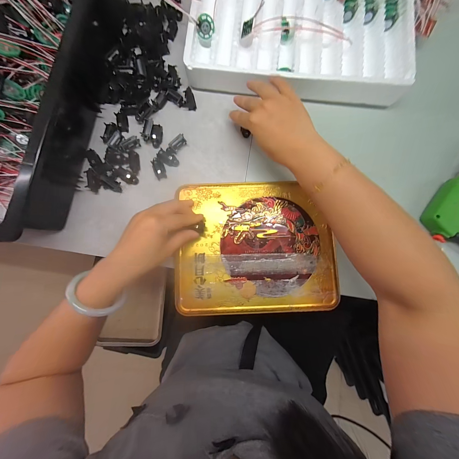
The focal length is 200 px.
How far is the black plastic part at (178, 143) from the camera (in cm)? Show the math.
Endpoints: (168, 147), (183, 136)
Real size: about 3.1 cm
Apparent size = sqrt((183 - 168)^2 + (147 - 136)^2) = 19 px
Distance from the camera = focal length * real size / apparent size = 200 * 3.1 / 19 = 32.6 cm
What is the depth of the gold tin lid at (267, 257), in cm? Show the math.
Endpoints: (175, 258), (336, 258)
Real size: about 23.9 cm
Apparent size = 336 - 175 = 161 px
Distance from the camera = focal length * real size / apparent size = 200 * 23.9 / 161 = 29.7 cm
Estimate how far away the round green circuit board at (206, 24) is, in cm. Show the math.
Endpoints: (205, 12), (205, 39)
Real size: about 4.1 cm
Apparent size = 39 - 12 = 27 px
Distance from the camera = focal length * real size / apparent size = 200 * 4.1 / 27 = 30.4 cm
